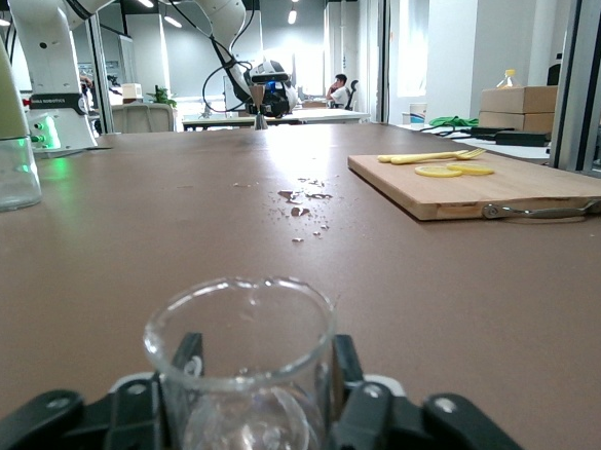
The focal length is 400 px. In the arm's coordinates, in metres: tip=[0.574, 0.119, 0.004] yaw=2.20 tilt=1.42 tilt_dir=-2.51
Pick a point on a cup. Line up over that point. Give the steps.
Cup: at (240, 350)
Where the gripper would land: (268, 353)
Gap right in the picture ≈ -0.011 m
Gap up in the picture ≈ -0.005 m
Picture right, in the arm's axes = (cos(yaw), sin(yaw)) = (cos(2.20), sin(2.20)) = (-0.589, 0.808)
Picture up, in the arm's axes = (-sin(yaw), cos(yaw)) = (-0.808, -0.589)
Move = gap right * picture right + gap up * picture up = -0.011 * (-0.589, 0.808) + (-0.005) * (-0.808, -0.589) = (0.011, -0.006) m
Target = tip + move = (0.574, 0.119) + (0.011, -0.006) = (0.585, 0.113) m
Distance to move = sqrt(0.011^2 + (-0.006)^2) = 0.013 m
Lined up before the move (within 0.02 m)? 0.013 < 0.02, so yes
